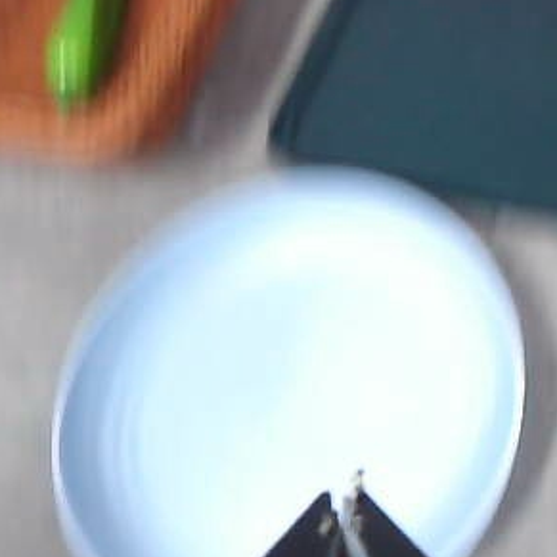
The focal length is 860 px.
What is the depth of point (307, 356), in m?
0.371
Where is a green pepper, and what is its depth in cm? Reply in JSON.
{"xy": [83, 39], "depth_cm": 44.1}
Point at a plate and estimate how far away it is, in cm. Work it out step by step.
Position in the image: (316, 332)
Opposite edges: (52, 446), (519, 335)
Size in the image = sqrt((519 - 52)**2 + (446 - 335)**2) = 480 px
Physical size ~ 20.4 cm
Depth = focal length * physical size / size in the image = 860 * 20.4 / 480 = 36.5 cm
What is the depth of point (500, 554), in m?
0.315
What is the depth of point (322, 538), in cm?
11.1
